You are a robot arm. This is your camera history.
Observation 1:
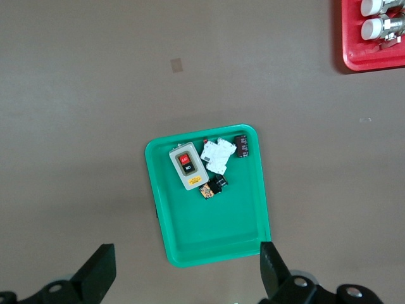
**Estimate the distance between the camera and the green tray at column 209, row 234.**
63.4 centimetres.

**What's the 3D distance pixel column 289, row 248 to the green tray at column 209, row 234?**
22.2 centimetres.

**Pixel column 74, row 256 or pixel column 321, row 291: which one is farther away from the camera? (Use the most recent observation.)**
Pixel column 74, row 256.

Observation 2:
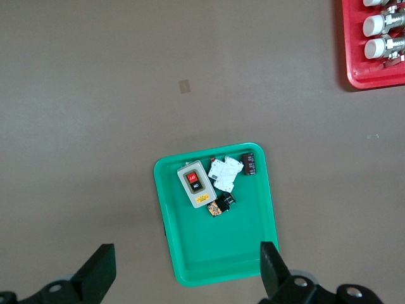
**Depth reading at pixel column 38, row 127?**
59.0 centimetres.

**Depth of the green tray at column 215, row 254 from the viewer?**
62.9 centimetres.

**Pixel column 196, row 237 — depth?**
62.3 centimetres.

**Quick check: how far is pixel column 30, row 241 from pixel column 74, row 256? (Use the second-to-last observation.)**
11.8 centimetres.

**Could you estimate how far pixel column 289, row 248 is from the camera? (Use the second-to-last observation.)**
65.4 centimetres.

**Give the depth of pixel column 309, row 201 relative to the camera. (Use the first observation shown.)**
63.3 centimetres.

